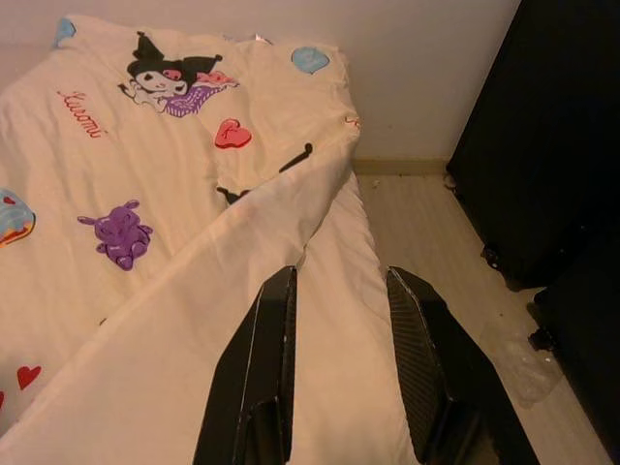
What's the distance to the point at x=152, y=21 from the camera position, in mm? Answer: 900 mm.
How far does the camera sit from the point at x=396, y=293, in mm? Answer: 106 mm.
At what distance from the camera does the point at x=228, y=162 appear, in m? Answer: 0.665 m.
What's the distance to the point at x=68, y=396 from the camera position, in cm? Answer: 35.0 cm.
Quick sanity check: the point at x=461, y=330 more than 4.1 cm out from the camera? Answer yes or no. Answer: Yes.
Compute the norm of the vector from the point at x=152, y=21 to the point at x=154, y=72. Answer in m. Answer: 0.170 m.
